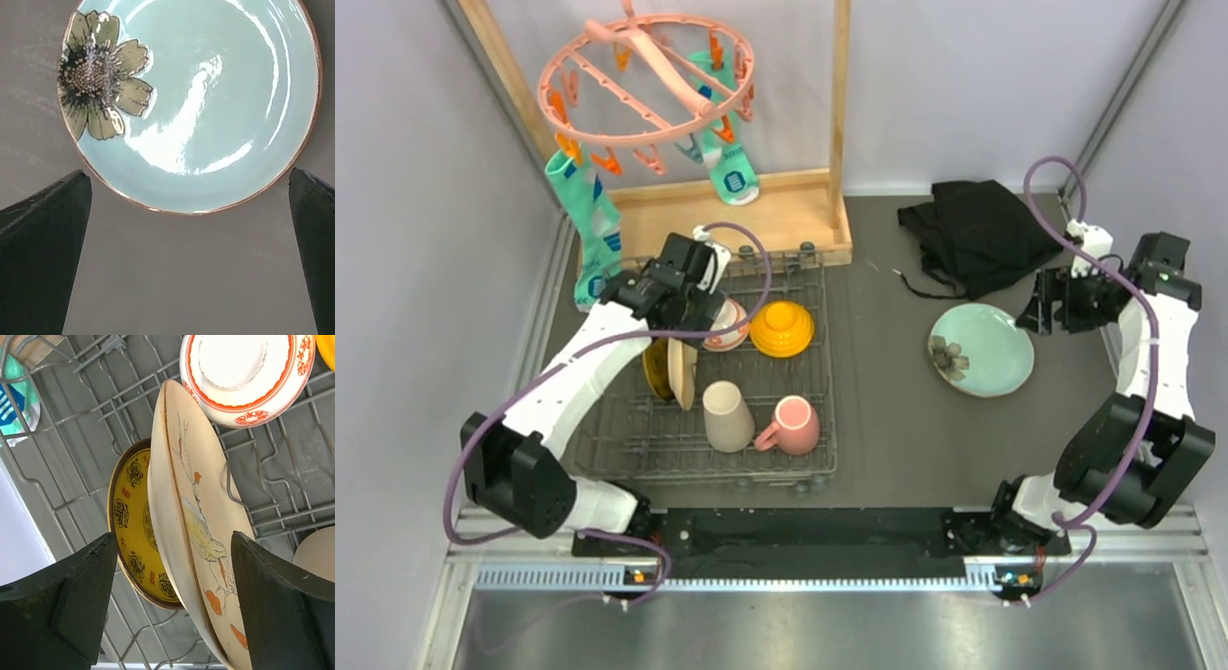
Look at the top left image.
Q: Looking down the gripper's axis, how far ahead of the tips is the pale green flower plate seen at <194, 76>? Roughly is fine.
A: 14 centimeters in the pointing direction.
